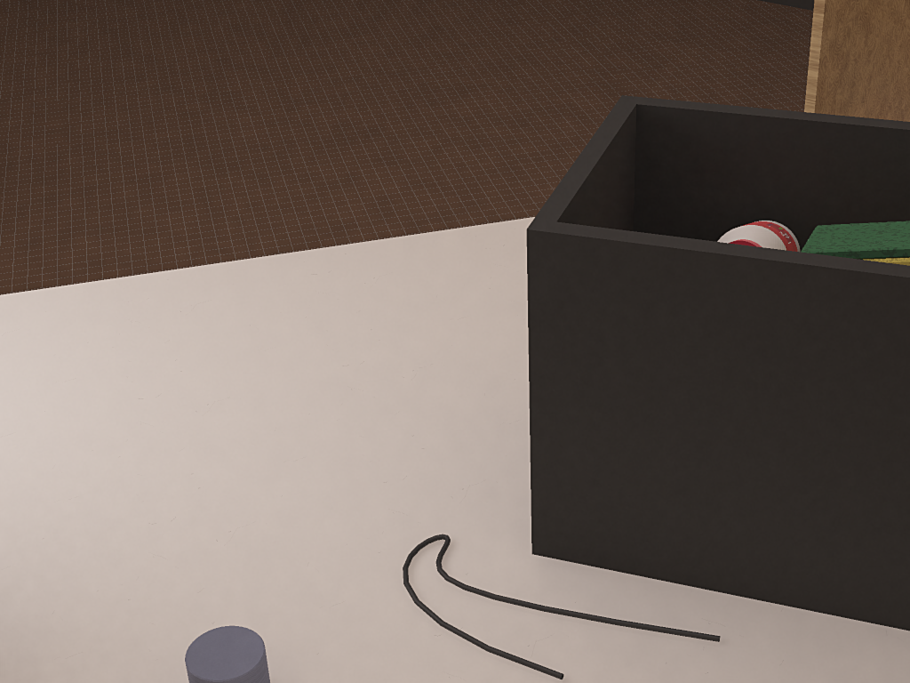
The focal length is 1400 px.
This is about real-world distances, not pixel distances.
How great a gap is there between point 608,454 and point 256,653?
0.733ft

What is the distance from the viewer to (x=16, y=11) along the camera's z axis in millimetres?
4028

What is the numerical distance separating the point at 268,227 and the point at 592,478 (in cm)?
201.0

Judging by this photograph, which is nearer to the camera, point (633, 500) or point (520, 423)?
point (633, 500)

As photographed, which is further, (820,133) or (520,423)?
(520,423)

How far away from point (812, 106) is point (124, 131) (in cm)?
243.6

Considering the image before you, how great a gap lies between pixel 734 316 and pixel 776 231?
0.117m

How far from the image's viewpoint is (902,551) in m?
0.758

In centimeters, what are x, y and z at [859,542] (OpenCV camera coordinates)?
(22.1, 11.0, 76.5)

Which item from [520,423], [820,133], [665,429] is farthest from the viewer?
[520,423]

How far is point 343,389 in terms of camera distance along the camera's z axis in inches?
40.19

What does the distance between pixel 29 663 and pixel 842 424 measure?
1.529ft

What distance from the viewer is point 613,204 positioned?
86.7 centimetres

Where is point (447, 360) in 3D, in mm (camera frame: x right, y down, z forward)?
(-6, 14, 1050)

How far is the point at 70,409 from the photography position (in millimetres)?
1013

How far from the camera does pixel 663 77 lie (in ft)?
11.012

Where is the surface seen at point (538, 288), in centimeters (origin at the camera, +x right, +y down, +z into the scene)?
(4.5, -2.9, 75.6)

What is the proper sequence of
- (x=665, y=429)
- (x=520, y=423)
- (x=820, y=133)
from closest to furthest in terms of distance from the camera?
(x=665, y=429), (x=820, y=133), (x=520, y=423)

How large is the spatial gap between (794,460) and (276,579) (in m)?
0.314

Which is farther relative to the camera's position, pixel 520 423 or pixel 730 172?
pixel 520 423

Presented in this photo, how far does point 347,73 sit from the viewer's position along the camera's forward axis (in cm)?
347.3

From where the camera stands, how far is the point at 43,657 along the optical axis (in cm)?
79.3

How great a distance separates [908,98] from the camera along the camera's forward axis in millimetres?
1168
